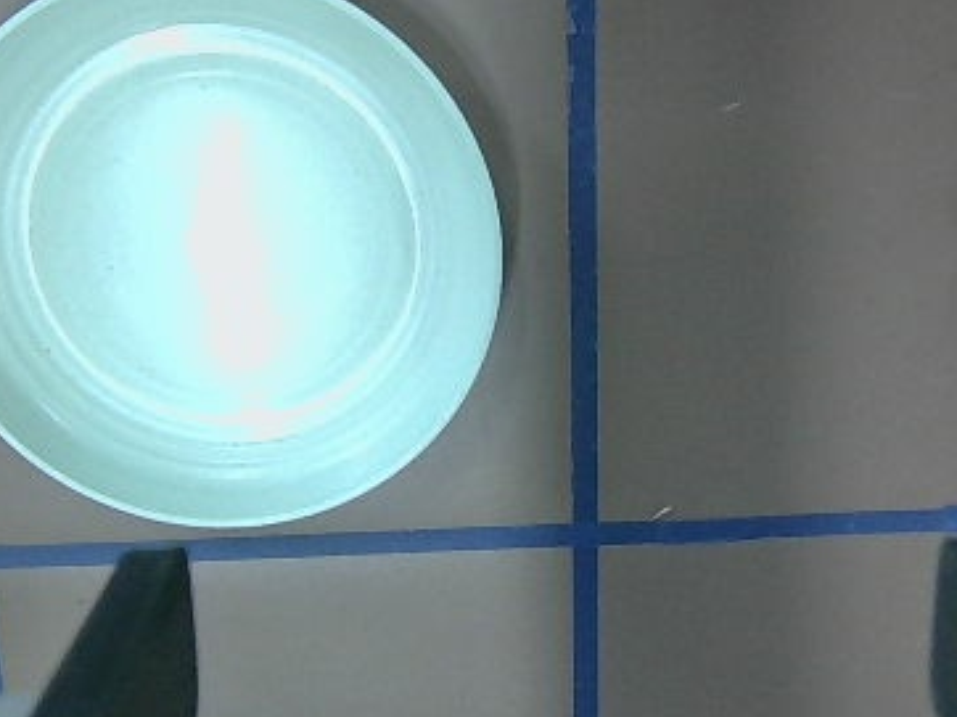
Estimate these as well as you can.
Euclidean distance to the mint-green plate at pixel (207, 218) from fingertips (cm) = 29.0
